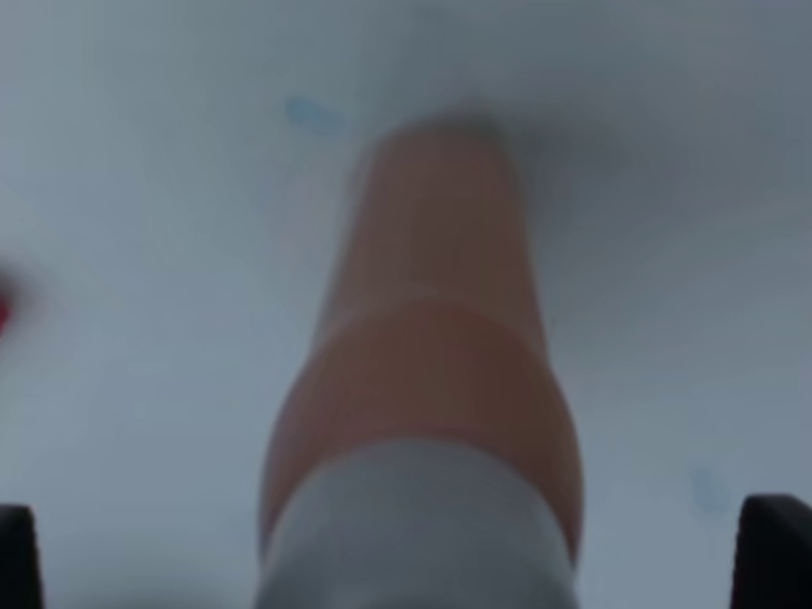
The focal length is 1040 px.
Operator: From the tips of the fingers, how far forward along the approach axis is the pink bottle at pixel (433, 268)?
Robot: 2.9 cm.
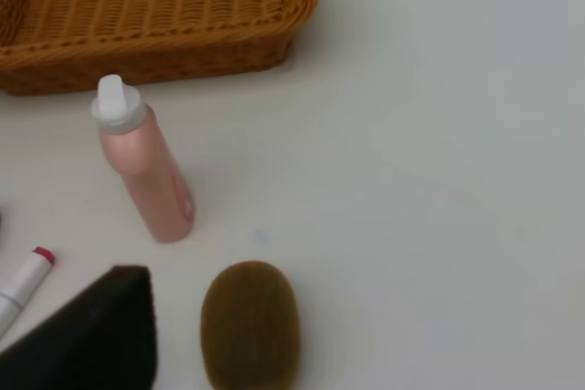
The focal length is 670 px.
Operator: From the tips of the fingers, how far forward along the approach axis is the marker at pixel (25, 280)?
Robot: 25.7 cm.
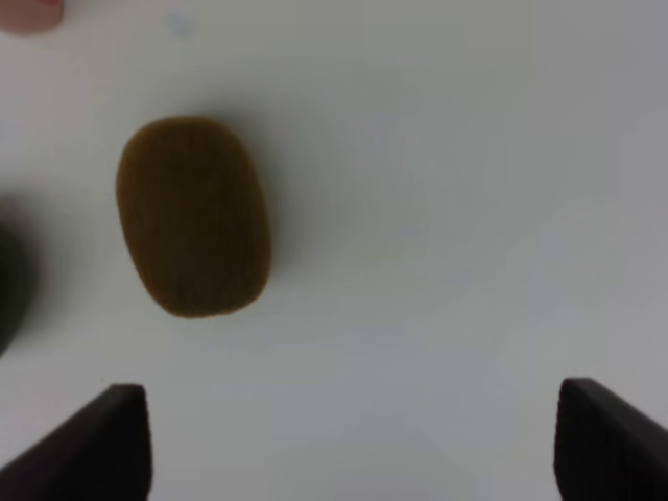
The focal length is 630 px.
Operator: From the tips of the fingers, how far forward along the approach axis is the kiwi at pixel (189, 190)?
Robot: 14.0 cm.
